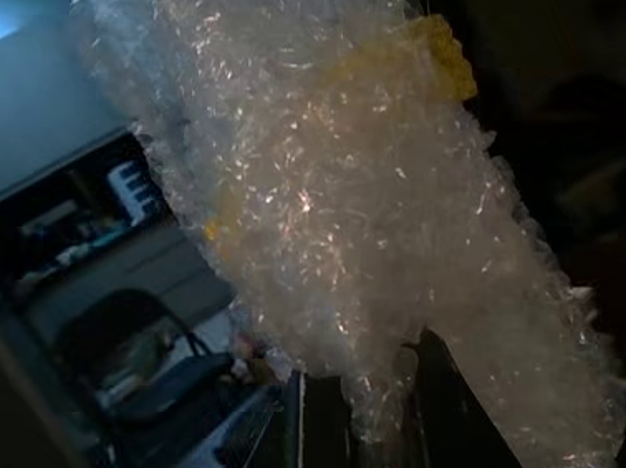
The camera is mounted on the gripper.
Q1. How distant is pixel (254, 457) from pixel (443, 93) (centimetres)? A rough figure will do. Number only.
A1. 7

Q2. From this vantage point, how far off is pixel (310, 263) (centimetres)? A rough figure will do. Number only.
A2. 10

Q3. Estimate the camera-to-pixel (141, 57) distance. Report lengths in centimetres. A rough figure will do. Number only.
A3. 13

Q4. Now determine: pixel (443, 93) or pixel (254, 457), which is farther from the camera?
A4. pixel (443, 93)

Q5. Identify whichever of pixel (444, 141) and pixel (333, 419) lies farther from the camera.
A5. pixel (444, 141)

